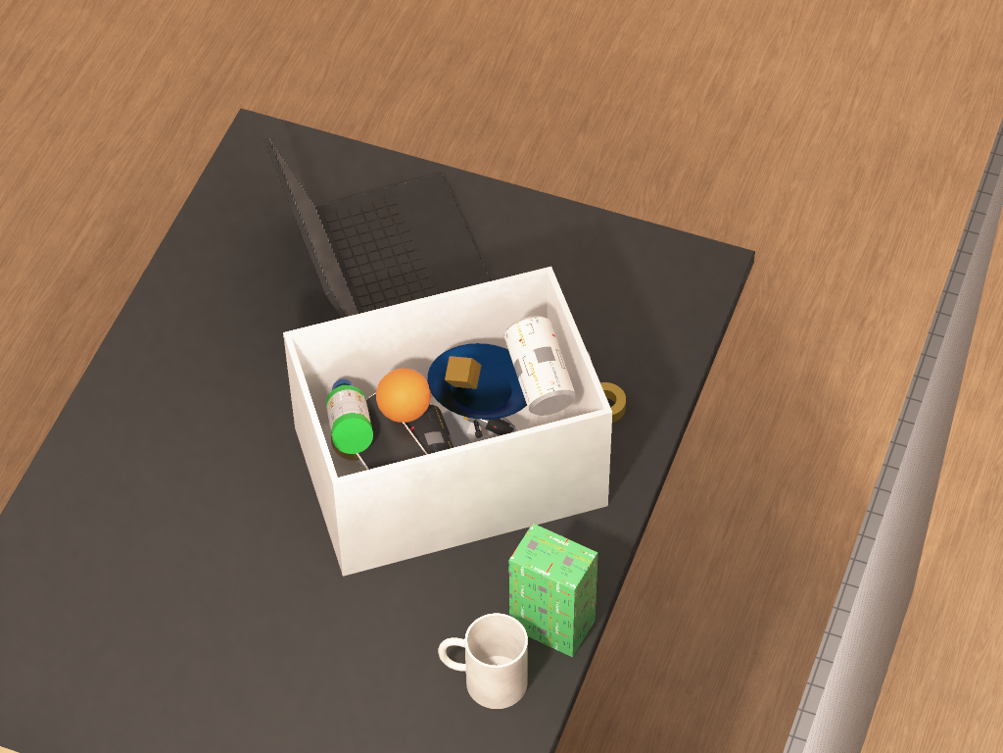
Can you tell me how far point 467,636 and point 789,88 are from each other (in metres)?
2.099

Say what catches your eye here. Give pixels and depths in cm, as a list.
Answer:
- can (540, 365): 336.7 cm
- mug (493, 660): 334.3 cm

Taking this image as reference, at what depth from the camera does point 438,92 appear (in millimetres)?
5037

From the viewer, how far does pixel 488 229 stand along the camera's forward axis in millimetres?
3795

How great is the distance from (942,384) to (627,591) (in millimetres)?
1116

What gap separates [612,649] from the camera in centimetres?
426.5

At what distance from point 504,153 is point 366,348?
153.2cm

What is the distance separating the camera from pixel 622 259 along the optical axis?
375.9cm

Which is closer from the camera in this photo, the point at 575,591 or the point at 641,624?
the point at 575,591

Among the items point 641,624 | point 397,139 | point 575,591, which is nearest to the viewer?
point 575,591

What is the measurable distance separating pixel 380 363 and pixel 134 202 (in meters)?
1.500

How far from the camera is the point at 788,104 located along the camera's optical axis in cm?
501.1

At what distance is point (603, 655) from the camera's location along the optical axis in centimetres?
425.8

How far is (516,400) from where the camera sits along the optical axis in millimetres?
3420

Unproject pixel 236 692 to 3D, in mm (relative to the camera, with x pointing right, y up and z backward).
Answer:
(-349, -416, -3321)

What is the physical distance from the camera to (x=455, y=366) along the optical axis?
134.21 inches

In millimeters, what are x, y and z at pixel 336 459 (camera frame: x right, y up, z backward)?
(-232, -116, -3541)

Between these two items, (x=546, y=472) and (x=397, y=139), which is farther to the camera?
(x=397, y=139)
